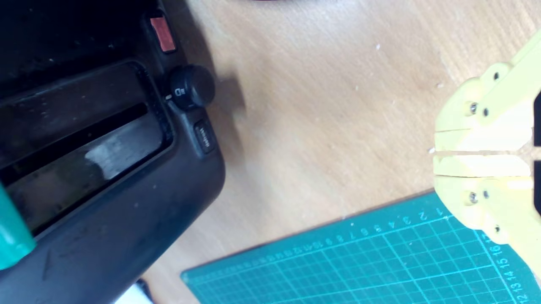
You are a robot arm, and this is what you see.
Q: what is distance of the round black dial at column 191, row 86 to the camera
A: It's roughly 22.7 cm from the lens.
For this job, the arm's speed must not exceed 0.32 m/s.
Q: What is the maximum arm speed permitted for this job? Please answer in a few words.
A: 0.32 m/s
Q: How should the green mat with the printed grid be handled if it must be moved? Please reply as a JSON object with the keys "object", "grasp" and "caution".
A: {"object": "green gridded mat", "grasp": "pinch it by an exposed edge and slide it along the table", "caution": "avoid creasing it or pushing it into the black appliance"}
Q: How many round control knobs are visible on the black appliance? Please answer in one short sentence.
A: There is one round control knob visible on the appliance.
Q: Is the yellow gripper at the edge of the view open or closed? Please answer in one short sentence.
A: The gripper appears closed, with its yellow fingers brought together.
